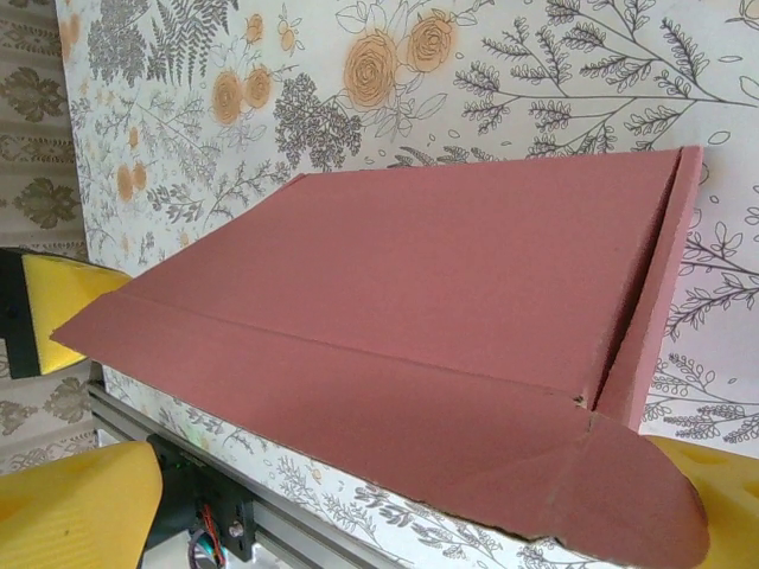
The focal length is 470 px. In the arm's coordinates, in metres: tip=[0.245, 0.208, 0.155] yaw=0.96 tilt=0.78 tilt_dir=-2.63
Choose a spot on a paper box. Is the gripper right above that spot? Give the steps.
Paper box: at (451, 296)
Going straight down, the gripper lands at: (605, 330)
Gap right in the picture ≈ -0.006 m
Gap up in the picture ≈ 0.028 m
Picture right, in the arm's axes = (cos(yaw), sin(yaw)) = (cos(0.96), sin(0.96)) = (0.574, 0.819)
Picture up, in the arm's axes = (-sin(yaw), cos(yaw)) = (-0.819, 0.574)
Move = gap right × picture right + gap up × picture up = -0.006 × (0.574, 0.819) + 0.028 × (-0.819, 0.574) = (-0.026, 0.011) m
Target = tip + move = (0.245, 0.208) + (-0.026, 0.011) = (0.219, 0.219) m
Distance to move = √((-0.026)² + 0.011²) = 0.028 m
Lined up (within 0.02 m)? 0.028 ≥ 0.02, so no
